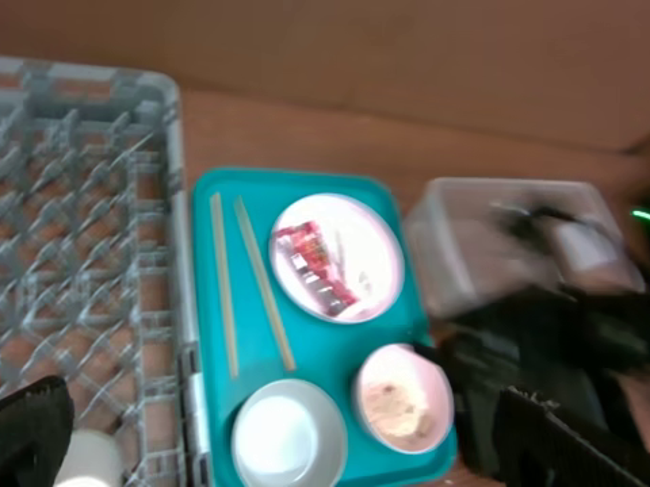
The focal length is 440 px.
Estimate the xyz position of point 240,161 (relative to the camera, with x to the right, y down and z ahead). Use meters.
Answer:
(-0.121, -0.117, 0.620)

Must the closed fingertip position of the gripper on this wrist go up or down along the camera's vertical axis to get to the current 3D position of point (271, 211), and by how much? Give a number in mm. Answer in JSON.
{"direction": "up", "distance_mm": 77}

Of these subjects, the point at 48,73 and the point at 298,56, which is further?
the point at 298,56

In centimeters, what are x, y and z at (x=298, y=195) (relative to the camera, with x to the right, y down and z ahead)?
(-3.9, -6.9, 63.0)

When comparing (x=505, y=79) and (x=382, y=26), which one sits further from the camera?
(x=505, y=79)

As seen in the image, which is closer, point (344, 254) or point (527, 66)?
point (344, 254)

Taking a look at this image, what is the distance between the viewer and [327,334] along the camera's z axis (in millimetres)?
556

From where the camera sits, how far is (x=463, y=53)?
0.673 meters

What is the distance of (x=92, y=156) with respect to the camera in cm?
51.9

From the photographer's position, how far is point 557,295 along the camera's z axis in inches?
13.11

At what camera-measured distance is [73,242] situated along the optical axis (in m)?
0.469

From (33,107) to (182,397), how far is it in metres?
0.381

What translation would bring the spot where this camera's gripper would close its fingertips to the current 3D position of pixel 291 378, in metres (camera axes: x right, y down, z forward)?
(-0.030, 0.124, 0.419)

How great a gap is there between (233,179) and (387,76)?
297mm

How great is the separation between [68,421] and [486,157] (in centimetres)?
84.5

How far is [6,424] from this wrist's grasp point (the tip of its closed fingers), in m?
0.051

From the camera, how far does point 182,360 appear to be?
41.7 cm

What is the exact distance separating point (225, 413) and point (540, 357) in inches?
12.38

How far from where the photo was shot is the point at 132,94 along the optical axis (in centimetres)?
51.3

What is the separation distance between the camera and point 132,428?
1.380 ft

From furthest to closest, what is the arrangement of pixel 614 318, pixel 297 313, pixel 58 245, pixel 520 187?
pixel 520 187, pixel 297 313, pixel 58 245, pixel 614 318

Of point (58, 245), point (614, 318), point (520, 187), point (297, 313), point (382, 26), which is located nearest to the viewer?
point (614, 318)

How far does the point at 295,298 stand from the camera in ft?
1.785

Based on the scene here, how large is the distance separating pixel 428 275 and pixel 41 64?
54.0 centimetres

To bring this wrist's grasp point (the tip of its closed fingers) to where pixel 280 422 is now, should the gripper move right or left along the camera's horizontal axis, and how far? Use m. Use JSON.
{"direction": "left", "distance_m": 0.039}

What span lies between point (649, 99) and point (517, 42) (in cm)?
36.0

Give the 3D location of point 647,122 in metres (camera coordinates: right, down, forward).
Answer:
(0.635, -0.240, 0.925)
